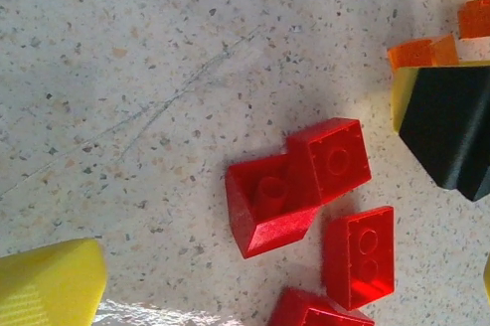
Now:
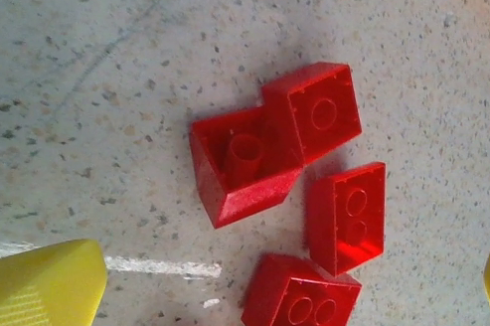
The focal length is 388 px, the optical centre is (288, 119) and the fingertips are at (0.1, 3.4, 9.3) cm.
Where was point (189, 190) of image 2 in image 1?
[222, 225]
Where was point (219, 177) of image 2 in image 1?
[250, 210]
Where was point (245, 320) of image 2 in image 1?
out of view
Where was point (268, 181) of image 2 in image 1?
[291, 216]
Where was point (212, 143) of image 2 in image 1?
[244, 183]
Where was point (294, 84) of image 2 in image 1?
[313, 136]
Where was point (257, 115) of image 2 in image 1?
[282, 161]
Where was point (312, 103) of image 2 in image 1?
[328, 152]
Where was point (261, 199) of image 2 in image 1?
[285, 232]
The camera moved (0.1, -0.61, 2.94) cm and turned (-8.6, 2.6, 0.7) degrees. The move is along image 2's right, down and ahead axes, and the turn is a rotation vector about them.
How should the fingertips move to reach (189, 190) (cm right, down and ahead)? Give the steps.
In image 1: (222, 225)
Lens distortion: small
With the camera's turn undone = (222, 225) rotated by (8.6, -2.6, -0.7) degrees = (207, 166)
Shift in y = 166 - 190 = -24 px
Pixels from centre = 166 - 119 = 47 px
Depth = (focal length × move down - pixels from centre × move ahead) / shift = (388 × (-0.61) - 47 × 2.94) / (-24) = (-236.68 - 138.18) / (-24) = -374.86 / (-24) = 15.6 cm
Right of the camera = (x - centre x) × depth / focal length = (189 - 288) × 15.6 / 388 = -4.0 cm
Down from the camera = (y - centre y) × depth / focal length = (190 - 119) × 15.6 / 388 = 2.9 cm
Offset = (right, down, depth) - fingertips = (-4.0, 2.9, 15.6) - (0.1, 3.4, 9.3) = (-4.1, -0.5, 6.3) cm
Between the fingers? no
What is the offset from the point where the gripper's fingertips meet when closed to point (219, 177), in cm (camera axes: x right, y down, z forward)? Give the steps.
In image 1: (250, 210)
Lens distortion: small
With the camera's turn undone = (250, 210) rotated by (8.6, -2.6, -0.7) degrees = (234, 151)
Shift in y = 151 - 177 = -26 px
Pixels from centre = 151 - 119 = 32 px
Depth = (focal length × move down - pixels from centre × move ahead) / shift = (388 × (-0.61) - 32 × 2.94) / (-26) = (-236.68 - 94.08) / (-26) = -330.76 / (-26) = 12.7 cm
Right of the camera = (x - centre x) × depth / focal length = (219 - 288) × 12.7 / 388 = -2.3 cm
Down from the camera = (y - centre y) × depth / focal length = (177 - 119) × 12.7 / 388 = 1.9 cm
Offset = (right, down, depth) - fingertips = (-2.3, 1.9, 12.7) - (0.1, 3.4, 9.3) = (-2.4, -1.5, 3.4) cm
Between the fingers? no
